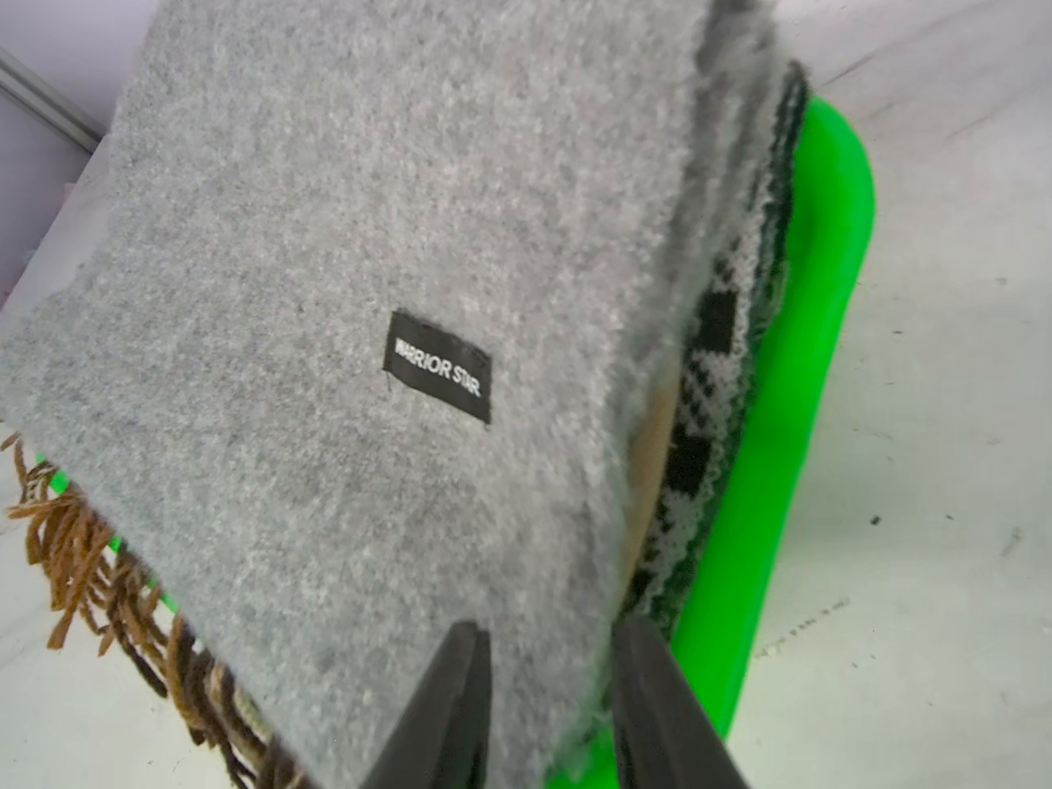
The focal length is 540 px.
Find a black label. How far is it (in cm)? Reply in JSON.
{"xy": [427, 360], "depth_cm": 15.5}
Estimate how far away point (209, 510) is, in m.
0.17
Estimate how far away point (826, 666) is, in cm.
20.9
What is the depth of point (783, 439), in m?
0.16
